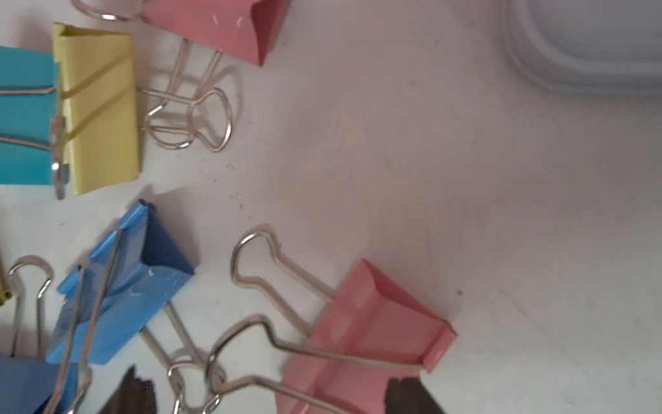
Input: the spot at pixel (128, 341) vs the spot at pixel (656, 373), which is further away
Output: The spot at pixel (128, 341)
Input: Is the spot at pixel (394, 295) out past 13 inches from the camera? (Y/N)
Output: N
Input: i need the depth for the spot at pixel (349, 327)
Output: 5.6 inches
Input: Estimate depth: the spot at pixel (456, 374).
Output: 5.6 inches
